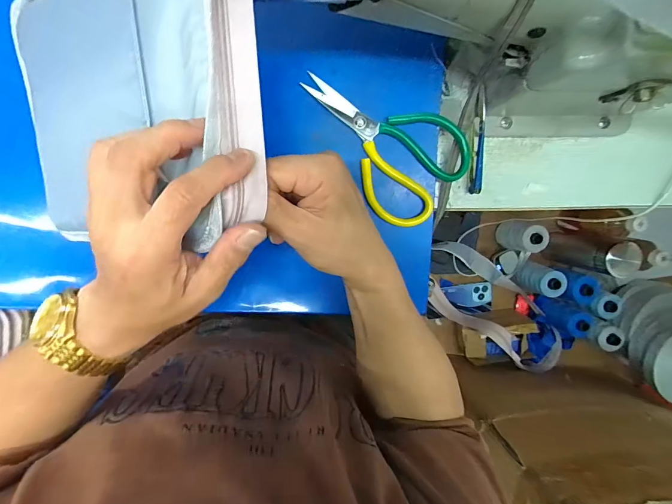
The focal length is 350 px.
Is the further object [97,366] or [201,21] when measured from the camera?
[97,366]

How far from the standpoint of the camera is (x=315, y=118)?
0.374 meters

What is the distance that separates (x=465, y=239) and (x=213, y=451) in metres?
0.756

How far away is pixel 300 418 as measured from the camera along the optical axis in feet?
0.884

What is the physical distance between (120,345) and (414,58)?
0.370 meters

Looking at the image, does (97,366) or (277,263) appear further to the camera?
(277,263)

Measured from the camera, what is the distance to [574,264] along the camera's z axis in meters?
0.732

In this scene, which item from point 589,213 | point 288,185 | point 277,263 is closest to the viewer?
point 288,185

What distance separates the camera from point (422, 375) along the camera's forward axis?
1.005ft

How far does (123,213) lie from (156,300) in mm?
54

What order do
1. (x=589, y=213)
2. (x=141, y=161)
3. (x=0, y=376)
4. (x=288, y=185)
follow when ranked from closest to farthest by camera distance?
(x=141, y=161) < (x=288, y=185) < (x=0, y=376) < (x=589, y=213)

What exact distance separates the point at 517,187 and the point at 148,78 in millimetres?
391

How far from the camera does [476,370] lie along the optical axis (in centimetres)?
81.4

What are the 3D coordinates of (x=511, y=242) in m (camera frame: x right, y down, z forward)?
(0.386, -0.022, 0.759)

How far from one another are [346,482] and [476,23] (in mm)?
337

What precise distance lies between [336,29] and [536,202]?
300mm

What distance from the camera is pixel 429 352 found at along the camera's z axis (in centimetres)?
30.8

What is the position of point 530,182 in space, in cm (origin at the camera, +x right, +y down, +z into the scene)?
(23.2, -8.3, 41.3)

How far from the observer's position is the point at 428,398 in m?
0.313

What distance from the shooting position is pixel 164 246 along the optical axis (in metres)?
0.186

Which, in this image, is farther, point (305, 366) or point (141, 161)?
point (305, 366)

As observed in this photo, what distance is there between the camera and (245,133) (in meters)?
0.211

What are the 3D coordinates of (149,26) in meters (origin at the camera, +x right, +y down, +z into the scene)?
(-0.117, -0.141, 0.216)
